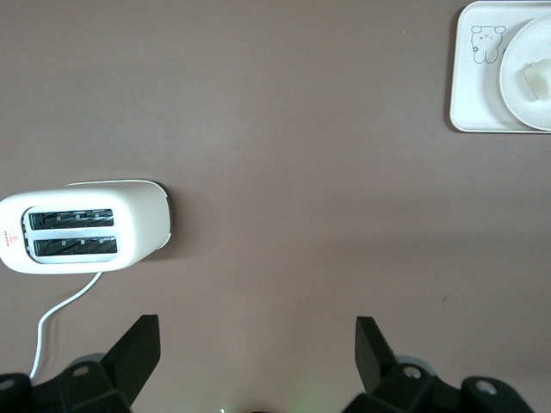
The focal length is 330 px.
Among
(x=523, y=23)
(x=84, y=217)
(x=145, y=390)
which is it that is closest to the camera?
(x=84, y=217)

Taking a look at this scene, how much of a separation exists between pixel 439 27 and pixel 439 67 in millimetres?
68

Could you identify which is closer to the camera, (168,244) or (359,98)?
(359,98)

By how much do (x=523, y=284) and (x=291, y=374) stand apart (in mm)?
502

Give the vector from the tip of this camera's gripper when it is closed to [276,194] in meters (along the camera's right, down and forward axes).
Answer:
(0.008, -0.093, 0.475)

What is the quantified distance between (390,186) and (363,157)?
7.6 centimetres

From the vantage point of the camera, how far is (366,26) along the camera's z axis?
59.1 centimetres

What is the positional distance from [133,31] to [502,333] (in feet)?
3.025

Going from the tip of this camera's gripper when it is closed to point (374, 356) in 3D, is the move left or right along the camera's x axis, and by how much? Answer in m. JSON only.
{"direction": "right", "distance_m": 0.045}

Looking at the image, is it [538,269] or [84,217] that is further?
[538,269]

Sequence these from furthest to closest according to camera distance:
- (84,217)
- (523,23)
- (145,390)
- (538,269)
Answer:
(145,390) > (538,269) > (523,23) > (84,217)

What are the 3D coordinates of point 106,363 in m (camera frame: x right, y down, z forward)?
(-0.060, 0.053, 0.115)

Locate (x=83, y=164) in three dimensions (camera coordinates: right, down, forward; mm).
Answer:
(-374, -87, 637)

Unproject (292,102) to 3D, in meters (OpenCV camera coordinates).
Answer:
(0.026, -0.198, 0.613)

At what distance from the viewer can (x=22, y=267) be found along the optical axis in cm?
50.8

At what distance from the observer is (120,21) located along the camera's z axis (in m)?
0.597

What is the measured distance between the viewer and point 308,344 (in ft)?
2.243

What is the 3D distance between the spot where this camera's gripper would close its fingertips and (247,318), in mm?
540

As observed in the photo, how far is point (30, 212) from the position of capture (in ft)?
1.626

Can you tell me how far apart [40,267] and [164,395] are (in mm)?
389

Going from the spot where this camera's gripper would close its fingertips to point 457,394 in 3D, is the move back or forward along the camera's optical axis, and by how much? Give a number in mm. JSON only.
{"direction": "back", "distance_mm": 64}

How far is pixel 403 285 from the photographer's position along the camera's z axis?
661mm

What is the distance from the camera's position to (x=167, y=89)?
2.012 feet

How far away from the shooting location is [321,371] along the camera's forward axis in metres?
0.692

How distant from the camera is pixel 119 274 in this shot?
0.669 meters

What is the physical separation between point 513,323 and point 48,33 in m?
1.053

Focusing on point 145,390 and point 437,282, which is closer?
point 437,282
